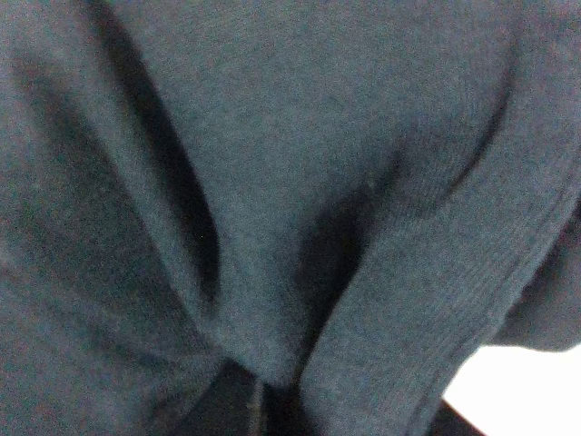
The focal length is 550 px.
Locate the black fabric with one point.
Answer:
(273, 182)

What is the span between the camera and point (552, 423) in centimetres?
14.5

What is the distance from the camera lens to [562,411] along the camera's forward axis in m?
0.145
